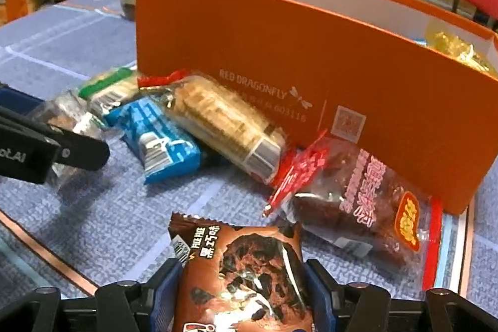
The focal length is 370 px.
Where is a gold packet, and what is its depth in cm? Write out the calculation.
Pixel: (203, 106)
Edges: (199, 139), (232, 91)
Span in the image = √((232 − 199)² + (139 − 91)²) = 58 px
True span ≈ 3.8 cm
Distance = focal length × true span ÷ span in the image = 370 × 3.8 ÷ 58 = 24.2 cm
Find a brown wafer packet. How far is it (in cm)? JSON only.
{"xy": [244, 308], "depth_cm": 11.8}
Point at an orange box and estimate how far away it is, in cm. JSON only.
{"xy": [319, 47], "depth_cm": 21.6}
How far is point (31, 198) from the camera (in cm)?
20.7
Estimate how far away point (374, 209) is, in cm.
19.4
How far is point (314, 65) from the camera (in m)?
0.225
